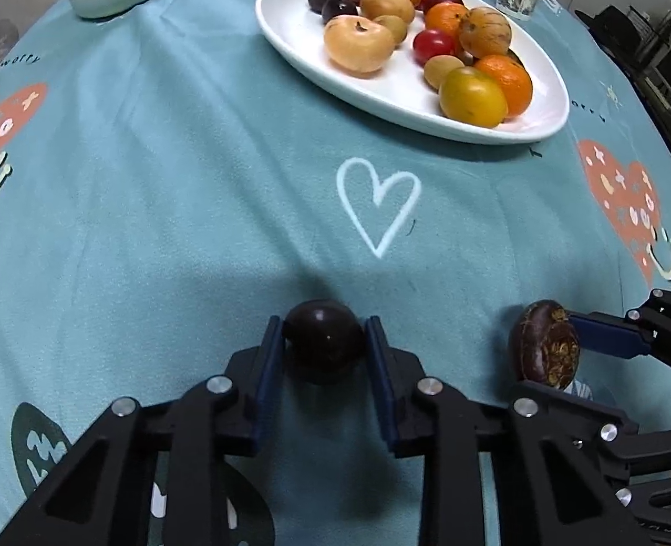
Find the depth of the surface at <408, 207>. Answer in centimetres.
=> Roughly 15.5 cm.
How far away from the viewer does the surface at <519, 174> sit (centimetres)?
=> Roughly 17.7 cm.
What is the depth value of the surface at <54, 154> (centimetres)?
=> Roughly 13.5 cm.
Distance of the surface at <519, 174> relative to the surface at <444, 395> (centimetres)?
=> Roughly 16.3 cm.
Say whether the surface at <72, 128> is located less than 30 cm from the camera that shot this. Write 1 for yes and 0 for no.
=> 1
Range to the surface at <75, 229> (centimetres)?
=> Roughly 12.7 cm.
